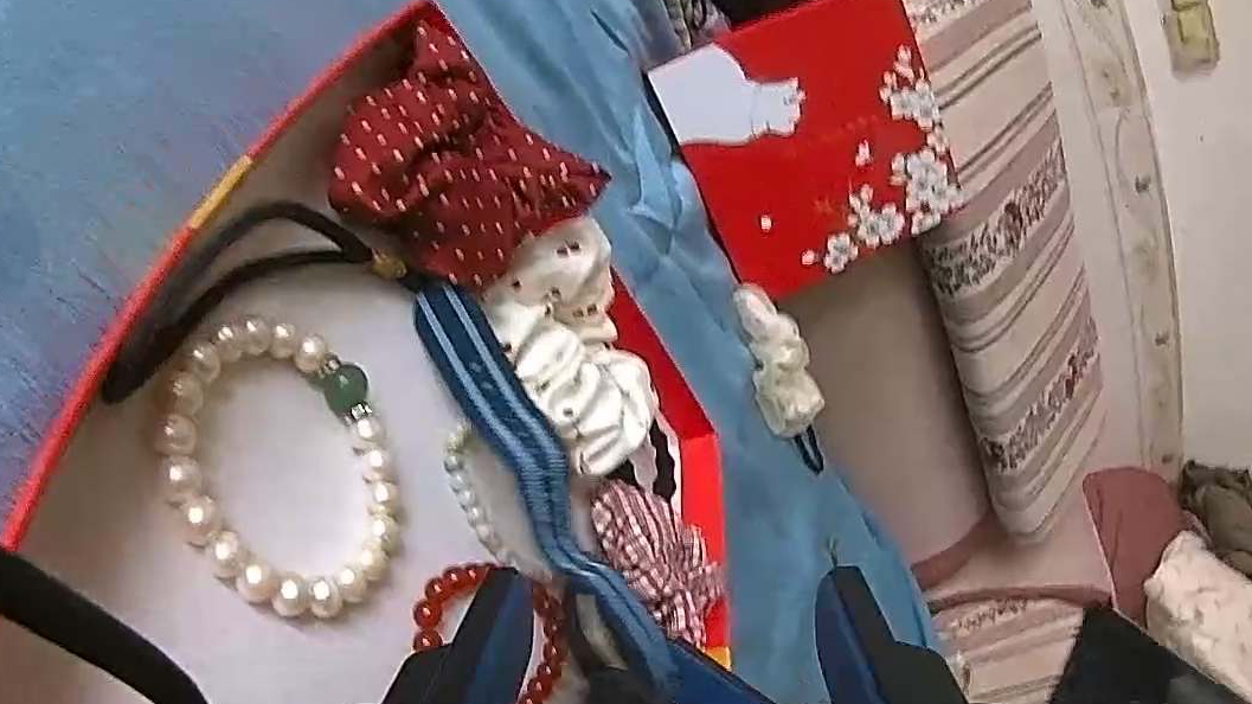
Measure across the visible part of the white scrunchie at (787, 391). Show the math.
True size ≈ 12.8 cm
Edge pixels: (754, 286), (801, 433)
Size in pixels = √((801 − 754)² + (433 − 286)²) = 154 px
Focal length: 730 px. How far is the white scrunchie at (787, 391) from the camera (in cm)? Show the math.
Depth = focal length × true size ÷ size in pixels = 730 × 12.8 ÷ 154 = 60.7 cm
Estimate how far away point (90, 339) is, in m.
0.107
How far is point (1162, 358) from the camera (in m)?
1.080
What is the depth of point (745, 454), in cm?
47.8
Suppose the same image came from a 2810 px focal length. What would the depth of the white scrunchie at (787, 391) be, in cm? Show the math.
Depth = focal length × true size ÷ size in pixels = 2810 × 12.8 ÷ 154 = 233.6 cm
